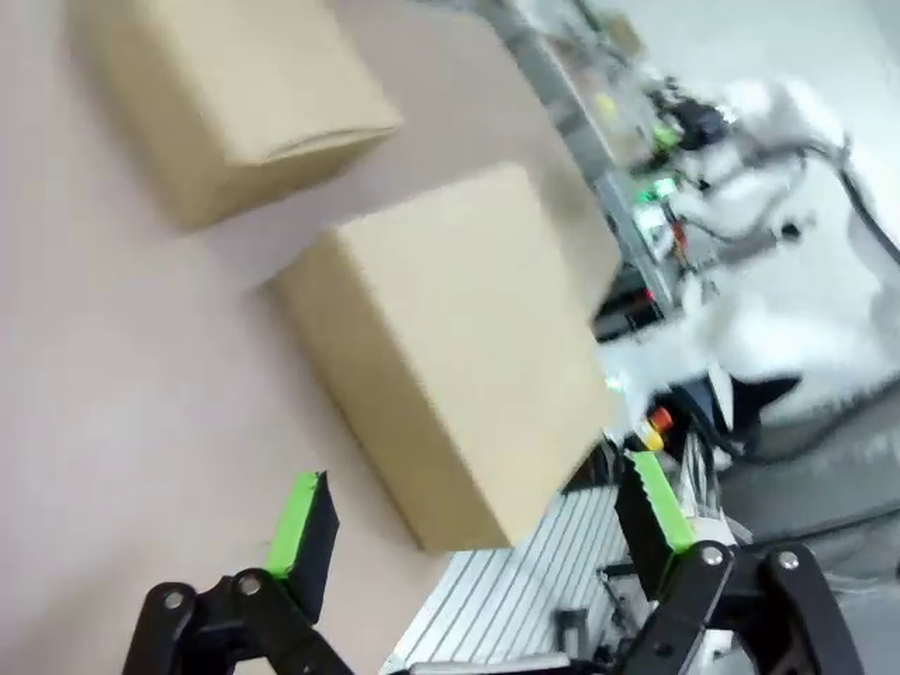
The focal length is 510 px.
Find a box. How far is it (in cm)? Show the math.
Pixel: (436, 312)
Opposite edges: (390, 208), (540, 516)
Size in pixels = √((540 - 390)² + (516 - 208)²) = 343 px
True size ≈ 24.8 cm
Depth = focal length · true size / size in pixels = 510 · 24.8 / 343 = 36.9 cm
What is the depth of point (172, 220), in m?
0.300
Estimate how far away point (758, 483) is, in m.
3.071
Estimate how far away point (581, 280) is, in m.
0.790
